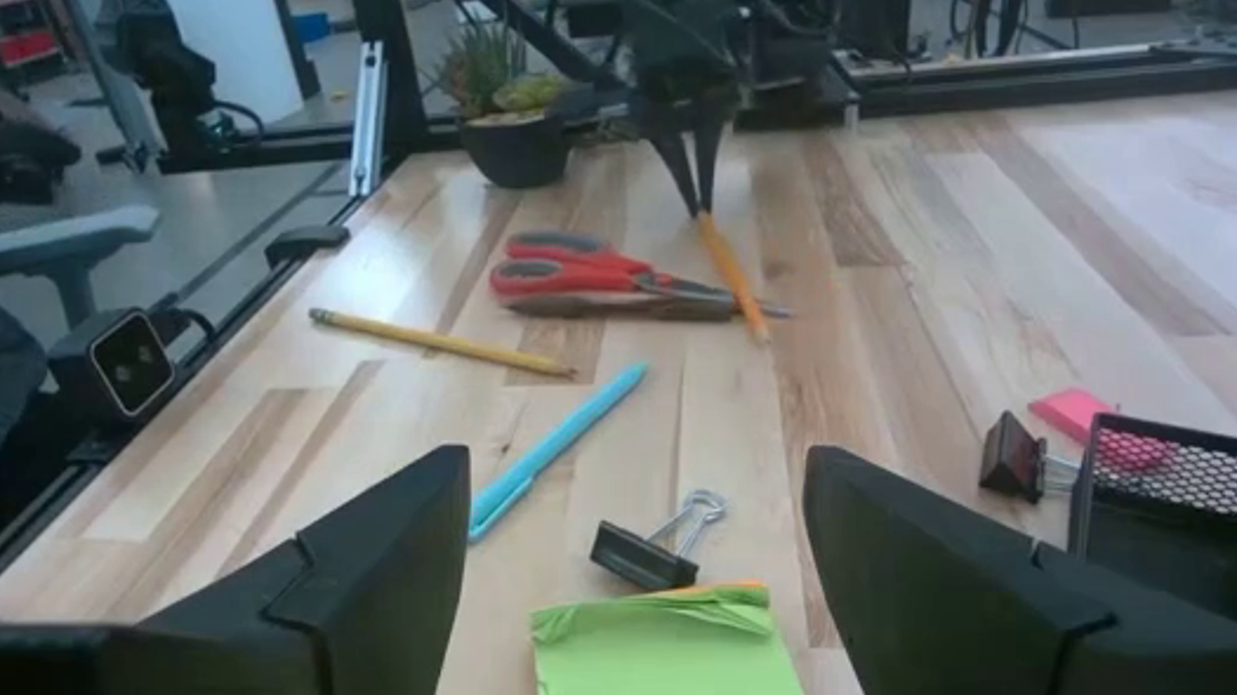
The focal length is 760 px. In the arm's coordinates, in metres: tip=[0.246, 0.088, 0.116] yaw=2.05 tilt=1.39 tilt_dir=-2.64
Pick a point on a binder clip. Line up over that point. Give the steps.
Binder clip: at (1021, 465)
Going straight down, the gripper lands: below the image
Gap right in the image ≈ 0.147 m
Gap up in the image ≈ 0.133 m
Image right, in the arm's axes = (cos(yaw), sin(yaw)) = (cos(2.05), sin(2.05)) = (-0.461, 0.887)
Image up, in the arm's axes = (-sin(yaw), cos(yaw)) = (-0.887, -0.461)
Move = gap right × image right + gap up × image up = 0.147 × (-0.461, 0.887) + 0.133 × (-0.887, -0.461) = (-0.186, 0.069) m
Target = tip + move = (0.246, 0.088) + (-0.186, 0.069) = (0.060, 0.157) m
Distance to move = √((-0.186)² + 0.069²) = 0.198 m
Already lined up (within 0.02 m)? 0.198 ≥ 0.02, so no
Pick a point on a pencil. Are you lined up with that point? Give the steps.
Pencil: at (451, 345)
Going straight down, the gripper lands: below the image
Gap right in the image ≈ -0.089 m
Gap up in the image ≈ 0.275 m
Image right, in the arm's axes = (cos(yaw), sin(yaw)) = (cos(2.05), sin(2.05)) = (-0.461, 0.887)
Image up, in the arm's axes = (-sin(yaw), cos(yaw)) = (-0.887, -0.461)
Move = gap right × image right + gap up × image up = -0.089 × (-0.461, 0.887) + 0.275 × (-0.887, -0.461) = (-0.203, -0.206) m
Target = tip + move = (0.246, 0.088) + (-0.203, -0.206) = (0.043, -0.118) m
Distance to move = √((-0.203)² + (-0.206)²) = 0.289 m
Lined up (within 0.02 m)? 0.289 ≥ 0.02, so no
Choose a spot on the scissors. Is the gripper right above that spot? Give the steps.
Scissors: at (566, 276)
Going straight down, the gripper lands: below the image
Gap right in the image ≈ -0.025 m
Gap up in the image ≈ 0.330 m
Image right, in the arm's axes = (cos(yaw), sin(yaw)) = (cos(2.05), sin(2.05)) = (-0.461, 0.887)
Image up, in the arm's axes = (-sin(yaw), cos(yaw)) = (-0.887, -0.461)
Move = gap right × image right + gap up × image up = -0.025 × (-0.461, 0.887) + 0.330 × (-0.887, -0.461) = (-0.281, -0.174) m
Target = tip + move = (0.246, 0.088) + (-0.281, -0.174) = (-0.035, -0.086) m
Distance to move = √((-0.281)² + (-0.174)²) = 0.331 m
Lined up (within 0.02 m)? 0.331 ≥ 0.02, so no
